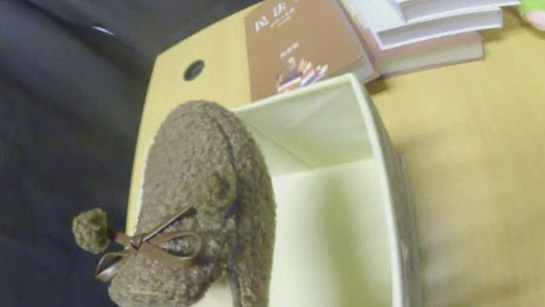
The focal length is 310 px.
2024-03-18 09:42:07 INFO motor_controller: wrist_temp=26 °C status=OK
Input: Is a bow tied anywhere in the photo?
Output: Yes, there is a brown bow.
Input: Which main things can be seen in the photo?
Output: Slipper, open box, books, table
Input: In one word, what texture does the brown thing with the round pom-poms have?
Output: Fuzzy
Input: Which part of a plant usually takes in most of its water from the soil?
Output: The roots take in most of a plant's water.
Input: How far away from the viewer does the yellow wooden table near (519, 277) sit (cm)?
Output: 20.0cm
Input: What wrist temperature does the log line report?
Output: The log line reports a wrist temperature of 26 °C.
